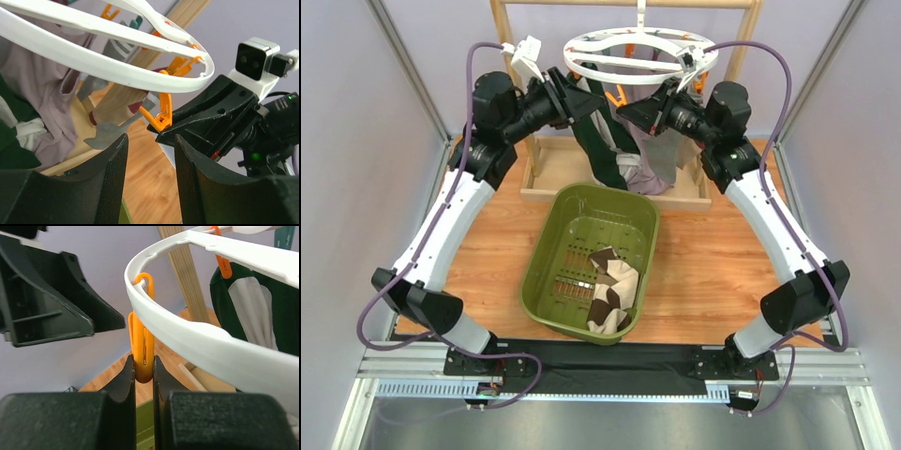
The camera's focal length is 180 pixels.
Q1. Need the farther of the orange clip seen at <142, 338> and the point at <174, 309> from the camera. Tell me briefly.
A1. The point at <174, 309> lies farther out.

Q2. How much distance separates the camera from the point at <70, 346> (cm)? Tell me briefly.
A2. It's roughly 77.4 centimetres from the lens.

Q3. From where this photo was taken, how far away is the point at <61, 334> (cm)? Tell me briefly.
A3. Maybe 15.3 centimetres.

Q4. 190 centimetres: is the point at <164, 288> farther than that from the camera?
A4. No

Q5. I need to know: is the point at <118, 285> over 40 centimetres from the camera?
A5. Yes

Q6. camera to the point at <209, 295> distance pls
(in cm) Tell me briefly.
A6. That's 75.7 centimetres.

